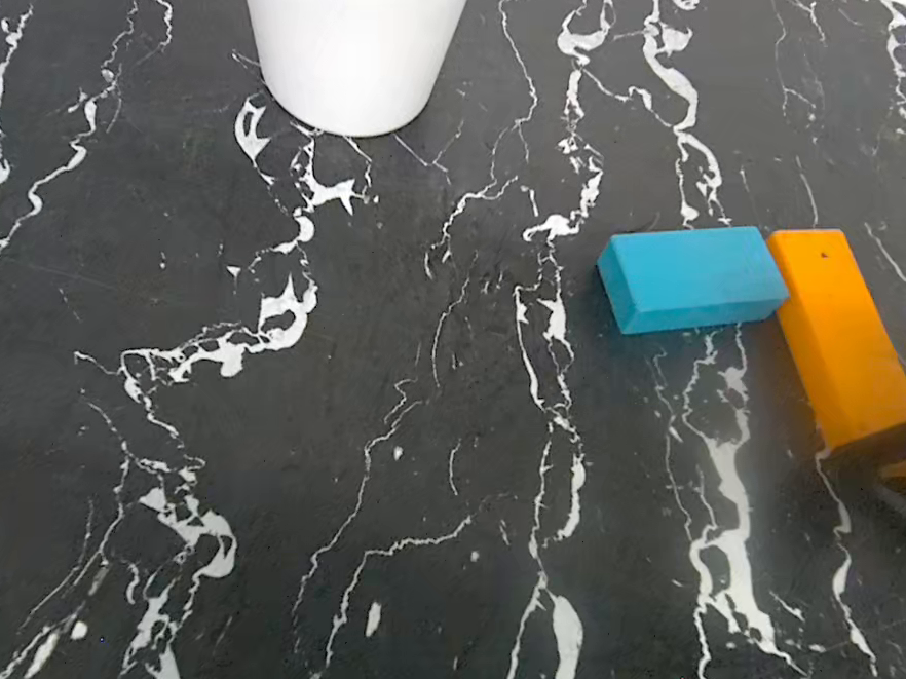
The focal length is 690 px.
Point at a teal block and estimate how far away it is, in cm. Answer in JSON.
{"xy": [695, 277], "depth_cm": 23.6}
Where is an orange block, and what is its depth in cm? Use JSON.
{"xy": [839, 345], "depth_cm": 23.6}
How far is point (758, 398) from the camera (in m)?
0.238
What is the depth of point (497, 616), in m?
0.192
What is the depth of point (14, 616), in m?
0.172
